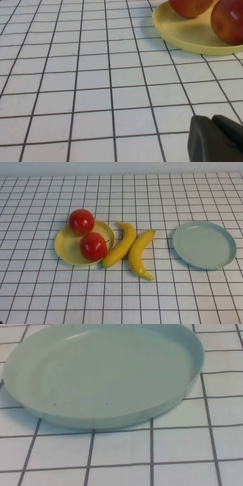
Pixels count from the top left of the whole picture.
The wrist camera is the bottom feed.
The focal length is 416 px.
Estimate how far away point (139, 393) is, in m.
0.395
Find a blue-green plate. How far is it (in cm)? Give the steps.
Pixel: (103, 367)
Edge pixels: (5, 387), (204, 354)
Span in the image = sqrt((204 - 5)^2 + (387 - 354)^2) = 202 px
Physical span ≈ 19.2 cm
Depth = focal length * physical span / span in the image = 416 * 19.2 / 202 = 39.5 cm
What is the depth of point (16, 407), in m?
0.389
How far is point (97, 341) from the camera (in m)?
0.469
